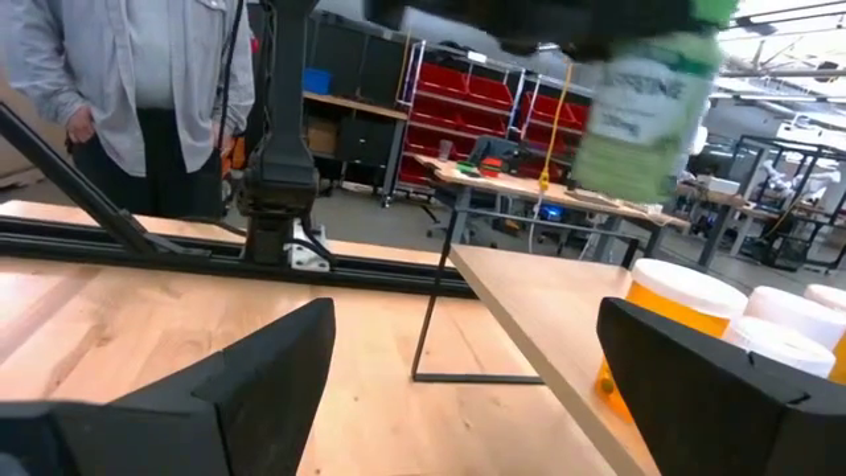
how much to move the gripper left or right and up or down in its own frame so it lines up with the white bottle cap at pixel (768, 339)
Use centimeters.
right by 11.6 centimeters; down by 3.4 centimeters
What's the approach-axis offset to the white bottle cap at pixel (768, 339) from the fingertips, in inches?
1.5 inches
